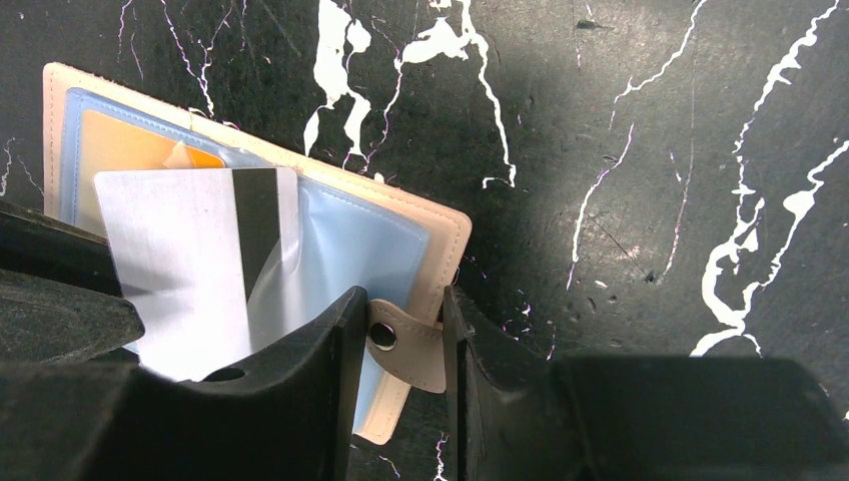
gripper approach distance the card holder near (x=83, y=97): 0.058m
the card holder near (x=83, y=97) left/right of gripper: left
